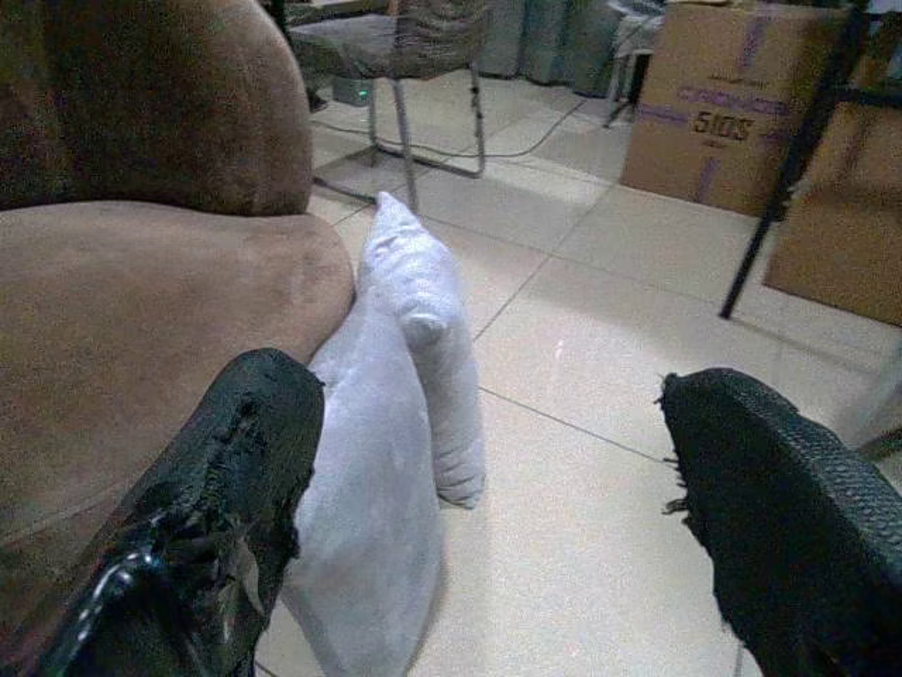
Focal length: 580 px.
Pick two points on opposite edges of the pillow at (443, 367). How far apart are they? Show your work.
Physical size ≈ 42.9 cm
Opposite edges: (379, 194), (484, 476)
Size in pixels = √((484 − 379)² + (476 − 194)²) = 301 px
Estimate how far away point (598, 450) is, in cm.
94.0
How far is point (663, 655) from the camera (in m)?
0.685
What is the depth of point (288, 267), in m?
0.630
